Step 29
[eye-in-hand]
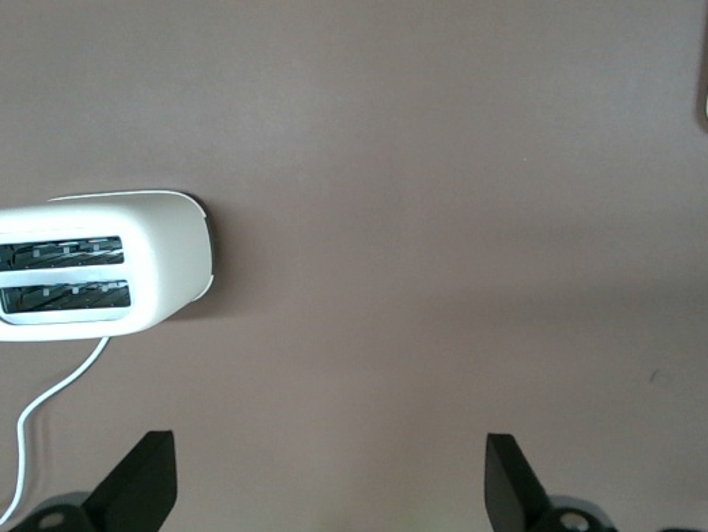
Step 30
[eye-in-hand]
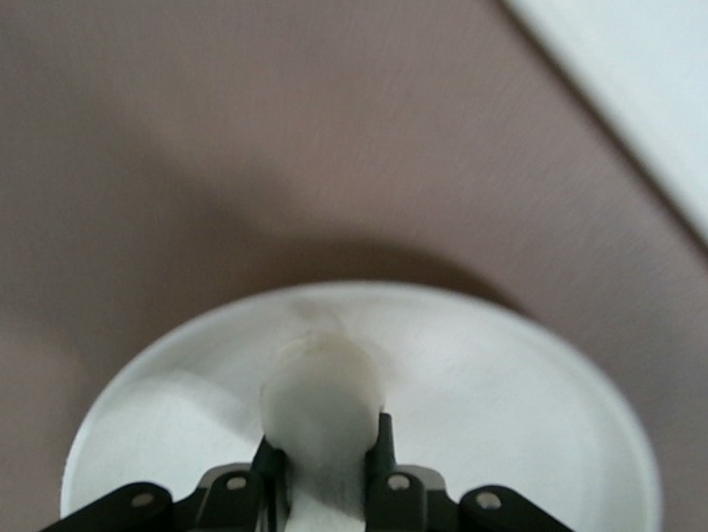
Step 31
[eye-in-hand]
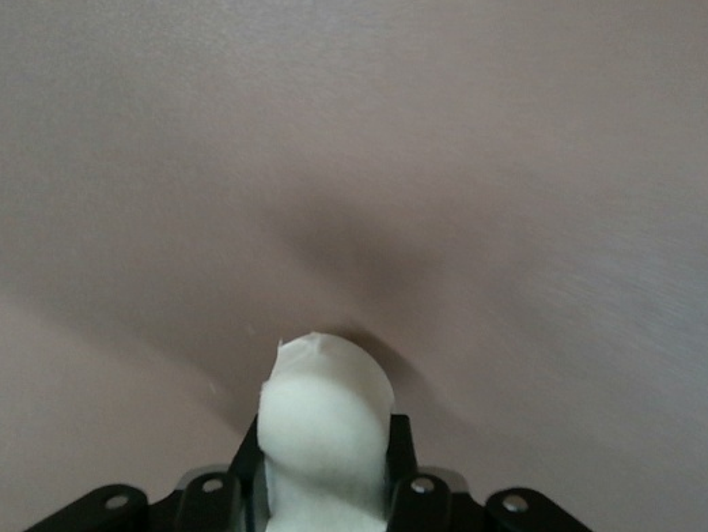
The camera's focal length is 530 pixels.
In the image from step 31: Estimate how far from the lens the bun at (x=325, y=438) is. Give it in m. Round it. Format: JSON {"estimate_m": 0.13}
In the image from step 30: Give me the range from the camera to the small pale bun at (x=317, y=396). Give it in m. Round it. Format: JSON {"estimate_m": 0.14}
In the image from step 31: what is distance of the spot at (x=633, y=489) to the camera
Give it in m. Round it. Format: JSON {"estimate_m": 0.18}
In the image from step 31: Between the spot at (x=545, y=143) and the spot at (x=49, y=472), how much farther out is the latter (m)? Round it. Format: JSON {"estimate_m": 0.05}
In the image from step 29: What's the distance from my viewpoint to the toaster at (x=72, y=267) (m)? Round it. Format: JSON {"estimate_m": 0.50}
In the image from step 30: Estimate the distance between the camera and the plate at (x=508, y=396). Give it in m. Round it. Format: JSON {"estimate_m": 0.18}
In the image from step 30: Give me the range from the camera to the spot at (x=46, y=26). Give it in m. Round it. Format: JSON {"estimate_m": 0.14}
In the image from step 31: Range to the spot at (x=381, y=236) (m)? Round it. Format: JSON {"estimate_m": 0.16}
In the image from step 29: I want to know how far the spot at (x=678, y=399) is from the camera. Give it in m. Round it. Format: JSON {"estimate_m": 0.65}
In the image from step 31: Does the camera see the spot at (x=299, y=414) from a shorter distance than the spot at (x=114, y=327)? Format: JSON {"estimate": true}
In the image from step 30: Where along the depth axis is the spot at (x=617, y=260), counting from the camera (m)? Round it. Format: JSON {"estimate_m": 0.17}
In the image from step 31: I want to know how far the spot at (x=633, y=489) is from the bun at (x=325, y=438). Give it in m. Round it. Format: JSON {"estimate_m": 0.11}
